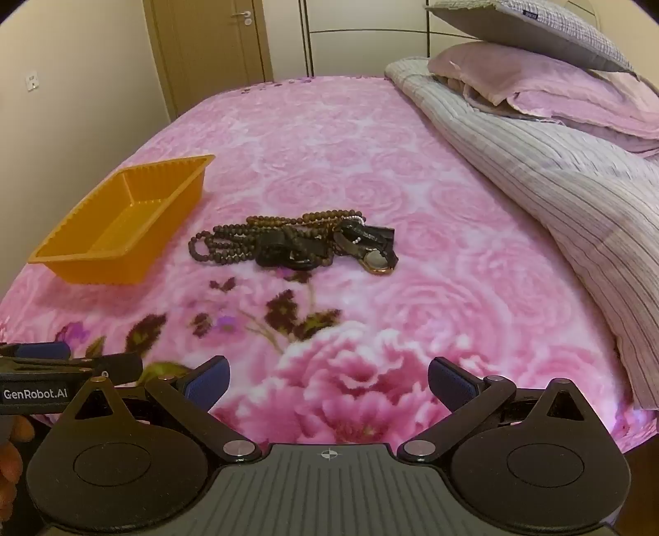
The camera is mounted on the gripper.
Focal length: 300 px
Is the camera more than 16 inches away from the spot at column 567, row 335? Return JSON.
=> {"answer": false}
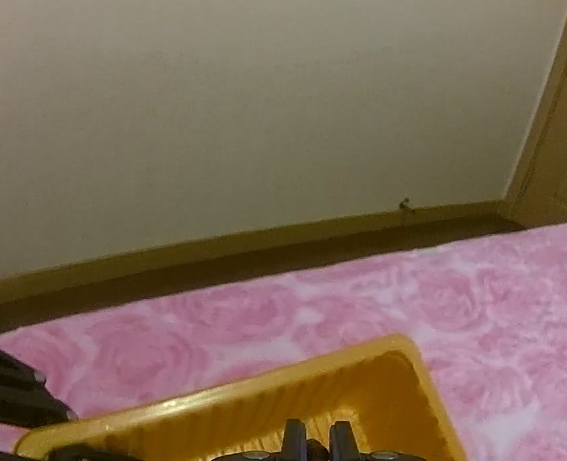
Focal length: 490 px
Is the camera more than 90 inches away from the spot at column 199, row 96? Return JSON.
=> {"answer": false}
